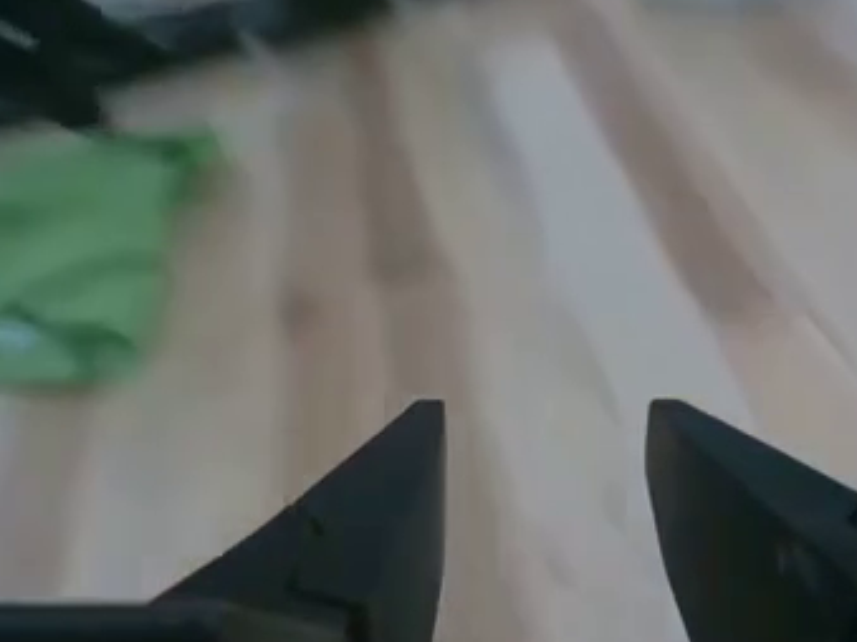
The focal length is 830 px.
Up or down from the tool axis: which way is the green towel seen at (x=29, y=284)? down
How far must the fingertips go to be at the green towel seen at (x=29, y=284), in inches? 14.5
